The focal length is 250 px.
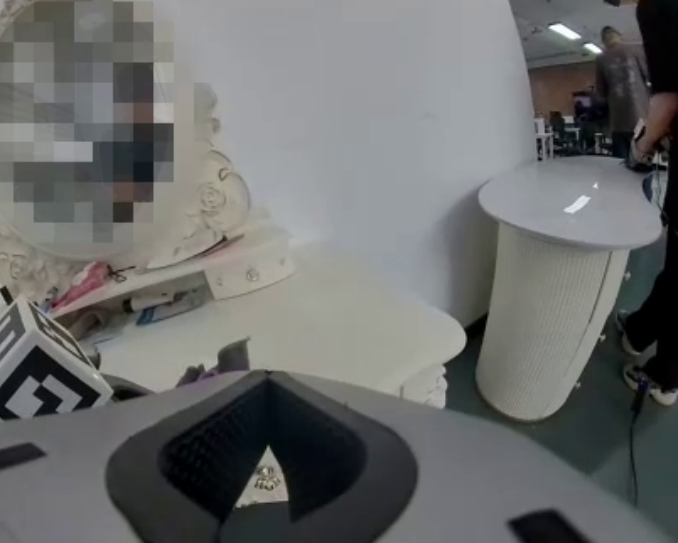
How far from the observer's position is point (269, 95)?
0.491 metres

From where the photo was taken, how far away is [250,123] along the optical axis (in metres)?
0.495

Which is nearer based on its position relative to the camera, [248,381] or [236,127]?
[248,381]

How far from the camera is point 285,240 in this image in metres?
0.477

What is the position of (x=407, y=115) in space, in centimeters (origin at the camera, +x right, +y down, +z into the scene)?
(22.0, -44.6, 68.7)

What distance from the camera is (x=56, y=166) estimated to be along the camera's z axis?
300 millimetres

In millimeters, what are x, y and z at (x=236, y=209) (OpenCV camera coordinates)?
(-219, -135, 512)

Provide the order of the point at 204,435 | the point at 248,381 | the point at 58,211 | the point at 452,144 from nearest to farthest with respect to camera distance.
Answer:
the point at 204,435 < the point at 248,381 < the point at 58,211 < the point at 452,144

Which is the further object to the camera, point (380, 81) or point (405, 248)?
point (405, 248)

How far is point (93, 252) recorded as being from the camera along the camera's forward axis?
0.375 m

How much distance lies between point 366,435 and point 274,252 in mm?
433

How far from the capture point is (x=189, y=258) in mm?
410

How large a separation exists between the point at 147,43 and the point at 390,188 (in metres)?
0.719

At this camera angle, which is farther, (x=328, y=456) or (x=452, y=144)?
(x=452, y=144)

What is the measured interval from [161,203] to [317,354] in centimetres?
43.5

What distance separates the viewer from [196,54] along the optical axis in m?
0.378

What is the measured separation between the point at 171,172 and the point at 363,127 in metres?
0.498

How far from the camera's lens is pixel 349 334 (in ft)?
1.156

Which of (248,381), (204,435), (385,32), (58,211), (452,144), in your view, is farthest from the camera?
(452,144)

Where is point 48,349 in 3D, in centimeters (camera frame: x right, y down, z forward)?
(-15.2, 4.9, 7.9)

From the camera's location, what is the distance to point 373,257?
2.604 feet

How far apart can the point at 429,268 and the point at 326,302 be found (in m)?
0.627

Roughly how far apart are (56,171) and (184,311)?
0.437 meters
